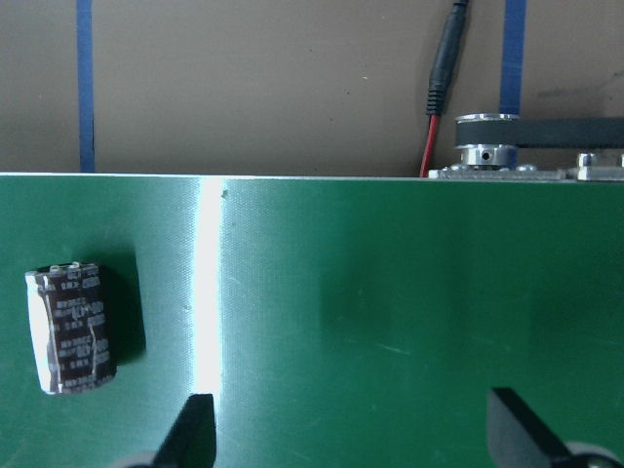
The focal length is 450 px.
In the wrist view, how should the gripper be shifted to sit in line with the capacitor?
left: 11.6 cm, then up: 0.1 cm
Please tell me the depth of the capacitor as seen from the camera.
roughly 19.4 cm
